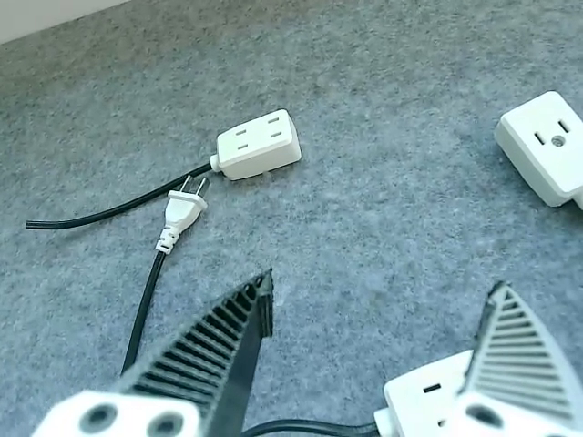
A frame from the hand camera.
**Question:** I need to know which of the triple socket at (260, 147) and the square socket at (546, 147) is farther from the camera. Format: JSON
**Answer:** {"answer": "triple socket"}

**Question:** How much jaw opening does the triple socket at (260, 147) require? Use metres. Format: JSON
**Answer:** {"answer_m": 0.031}

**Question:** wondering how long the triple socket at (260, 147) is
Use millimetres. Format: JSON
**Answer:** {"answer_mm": 50}

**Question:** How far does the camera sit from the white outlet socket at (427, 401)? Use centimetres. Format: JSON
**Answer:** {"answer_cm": 15.5}

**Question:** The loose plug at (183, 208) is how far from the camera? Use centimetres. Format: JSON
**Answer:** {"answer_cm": 24.2}

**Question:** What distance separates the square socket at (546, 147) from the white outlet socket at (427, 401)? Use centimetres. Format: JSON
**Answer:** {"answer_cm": 12.4}

